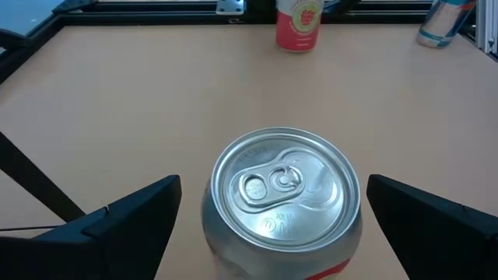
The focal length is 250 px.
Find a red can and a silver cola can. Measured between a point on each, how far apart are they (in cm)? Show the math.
Red can: at (299, 12), depth ≈ 36.7 cm
Silver cola can: at (282, 215), depth ≈ 8.8 cm
Difference across the image ≈ 22.5 cm
Depth difference = 36.7 - 8.8 = 27.9 cm
Straight-line distance = sqrt(difference across the image^2 + depth difference^2) = sqrt(22.5^2 + 27.9^2) = 35.8 cm
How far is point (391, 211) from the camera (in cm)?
9.1
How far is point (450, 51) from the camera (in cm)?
43.0
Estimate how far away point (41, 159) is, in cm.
25.8
